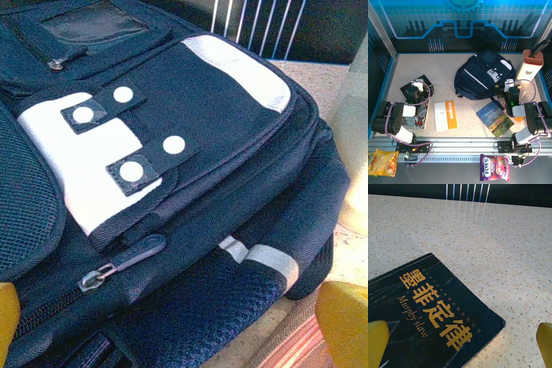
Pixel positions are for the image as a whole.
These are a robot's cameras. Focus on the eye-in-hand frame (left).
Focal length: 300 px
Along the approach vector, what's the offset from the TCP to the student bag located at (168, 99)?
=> Roughly 6.1 inches
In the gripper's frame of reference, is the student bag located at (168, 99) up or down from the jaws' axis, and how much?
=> Up by 1.3 inches
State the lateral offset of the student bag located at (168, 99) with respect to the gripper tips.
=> Right by 0.1 inches
